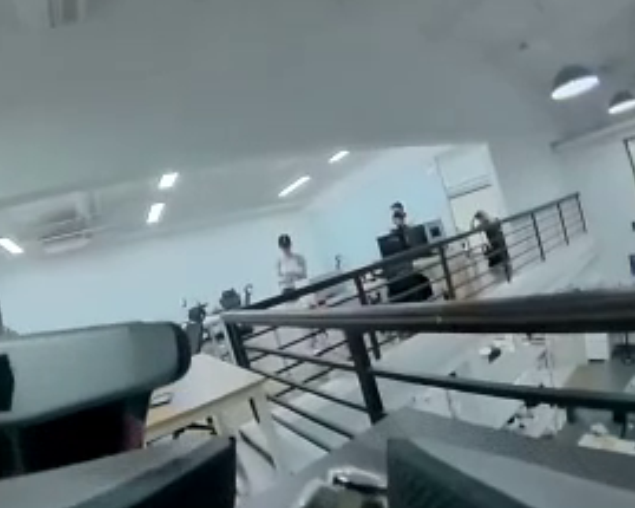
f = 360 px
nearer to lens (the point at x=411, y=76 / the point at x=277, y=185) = the point at x=411, y=76
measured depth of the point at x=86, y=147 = 7.0 feet
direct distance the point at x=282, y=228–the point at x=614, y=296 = 19.7 feet
